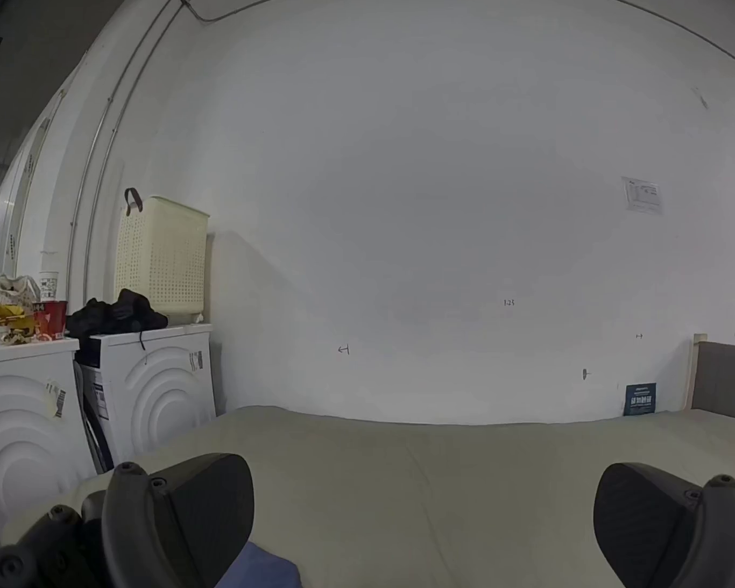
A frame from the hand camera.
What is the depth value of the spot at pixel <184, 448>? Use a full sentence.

In camera coordinates, the spot at pixel <184, 448> has a depth of 0.756m.

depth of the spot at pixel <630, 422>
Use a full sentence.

The spot at pixel <630, 422> appears at a camera distance of 0.798m.

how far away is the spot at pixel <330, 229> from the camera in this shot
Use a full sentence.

Measured from the camera, the spot at pixel <330, 229> is 1.253m away.

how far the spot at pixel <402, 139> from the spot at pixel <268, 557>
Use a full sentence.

A string stretched from the spot at pixel <402, 139> to the spot at pixel <268, 557> would measure 1.408m.

